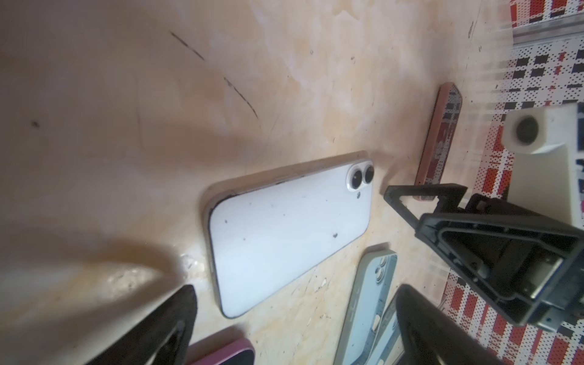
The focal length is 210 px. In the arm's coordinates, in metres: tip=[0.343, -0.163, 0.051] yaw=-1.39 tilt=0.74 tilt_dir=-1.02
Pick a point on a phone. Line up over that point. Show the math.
Phone: at (278, 226)
Going straight down, the gripper lands at: (254, 262)
Offset right in the picture: about 0.017 m
Offset up in the picture: about 0.016 m
Picture right, in the arm's axes = (cos(yaw), sin(yaw)) = (cos(-1.39), sin(-1.39)) = (0.180, -0.984)
Picture up, in the arm's axes = (-sin(yaw), cos(yaw)) = (0.984, 0.180)
Move = offset right * picture right + offset up * picture up = 0.017 * (0.180, -0.984) + 0.016 * (0.984, 0.180) = (0.019, -0.014) m
Target = tip + move = (0.343, -0.163) + (0.019, -0.014) = (0.362, -0.177) m
Length of the move = sqrt(0.019^2 + (-0.014)^2) = 0.024 m
Lined up to begin with (within 0.02 m)? 0.024 >= 0.02, so no
